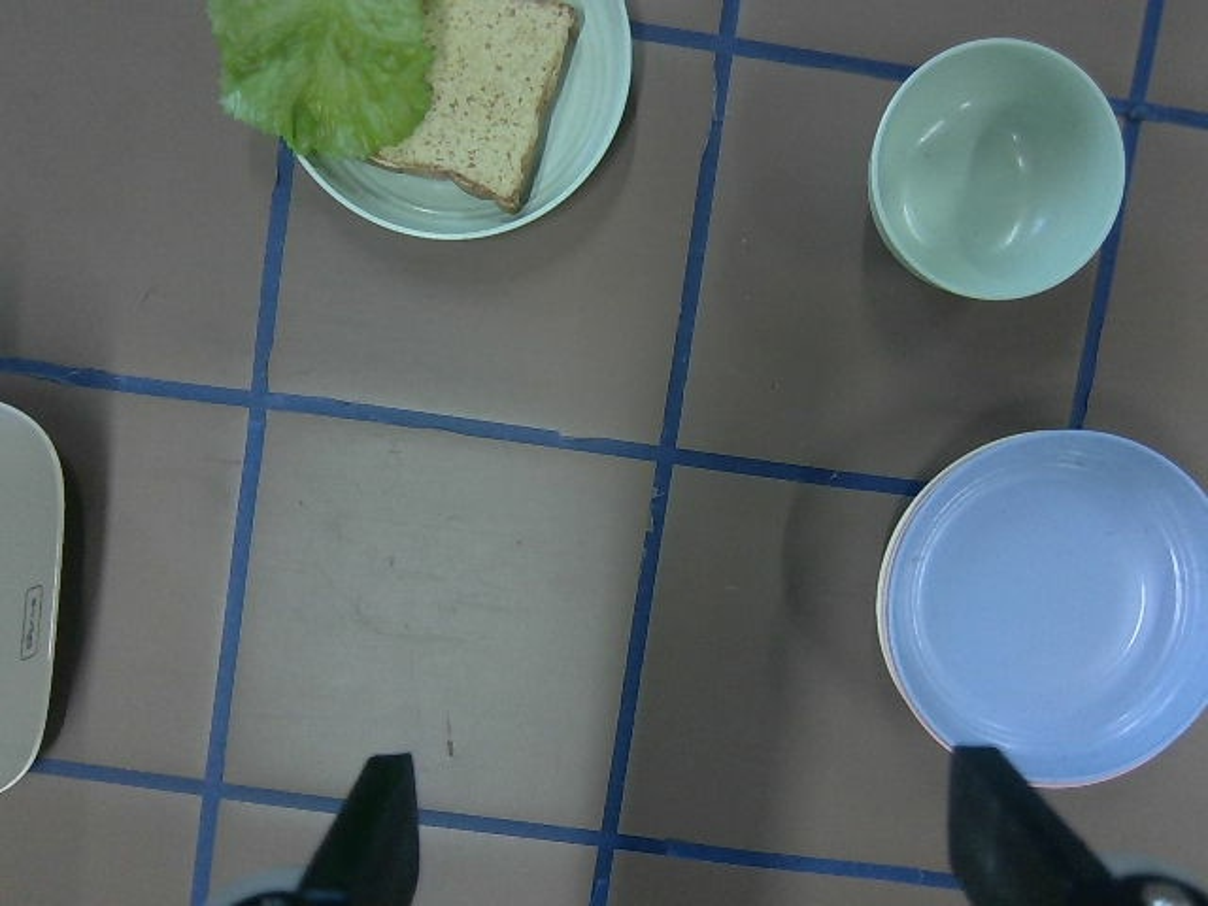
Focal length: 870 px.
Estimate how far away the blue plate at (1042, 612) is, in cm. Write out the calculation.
Physical size ≈ 20.5 cm
Opposite edges: (1042, 431), (1042, 784)
Apparent size = 784 - 431 = 353 px
Distance from the camera = focal length · physical size / apparent size = 870 · 20.5 / 353 = 50.5 cm
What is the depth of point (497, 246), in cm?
51.3
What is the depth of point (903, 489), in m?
0.527
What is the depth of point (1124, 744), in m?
0.507
